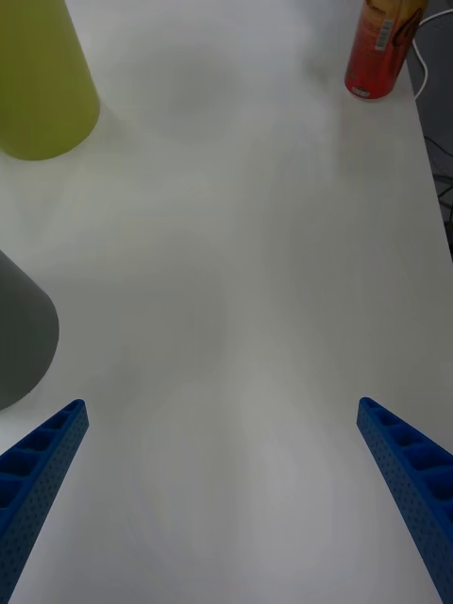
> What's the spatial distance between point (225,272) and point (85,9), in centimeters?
52.4 cm
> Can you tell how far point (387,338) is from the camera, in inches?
14.7 in
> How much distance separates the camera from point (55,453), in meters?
0.134 m
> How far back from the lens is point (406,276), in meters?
0.393 m
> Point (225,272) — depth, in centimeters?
41.2 cm
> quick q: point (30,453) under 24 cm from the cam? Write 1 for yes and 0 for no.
1
